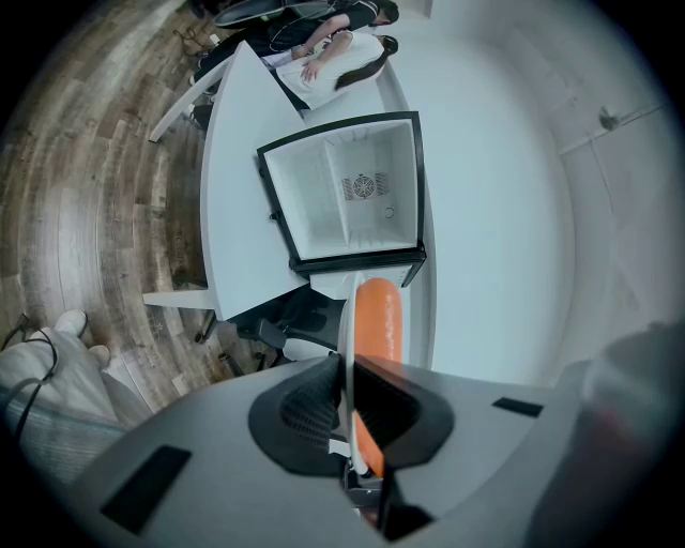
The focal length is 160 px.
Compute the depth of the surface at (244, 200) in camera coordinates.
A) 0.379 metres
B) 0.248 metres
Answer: A
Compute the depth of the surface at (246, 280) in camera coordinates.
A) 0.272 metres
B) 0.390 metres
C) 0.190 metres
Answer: B
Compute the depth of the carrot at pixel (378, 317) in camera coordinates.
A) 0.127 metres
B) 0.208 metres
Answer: A
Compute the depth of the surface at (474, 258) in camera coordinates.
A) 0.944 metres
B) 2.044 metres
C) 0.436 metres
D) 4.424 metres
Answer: A
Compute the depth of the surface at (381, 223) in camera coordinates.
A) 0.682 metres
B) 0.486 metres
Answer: A
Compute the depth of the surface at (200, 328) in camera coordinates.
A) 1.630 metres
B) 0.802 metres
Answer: B
